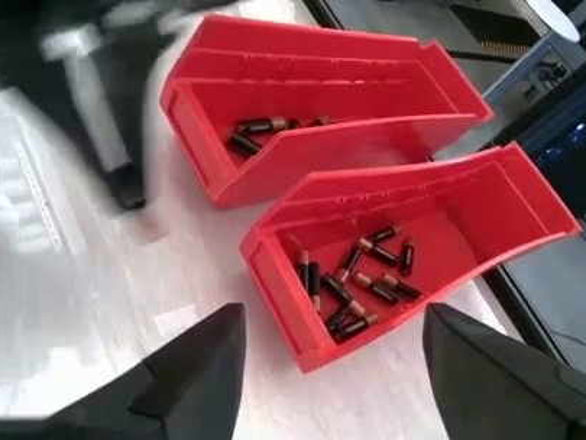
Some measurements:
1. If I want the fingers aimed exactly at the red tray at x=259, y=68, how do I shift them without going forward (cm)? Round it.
4 centimeters to the left and 6 centimeters up
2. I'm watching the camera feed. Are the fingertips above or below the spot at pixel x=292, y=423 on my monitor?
above
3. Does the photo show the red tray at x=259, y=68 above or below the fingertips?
above
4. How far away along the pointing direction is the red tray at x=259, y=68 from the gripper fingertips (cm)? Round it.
30 centimeters
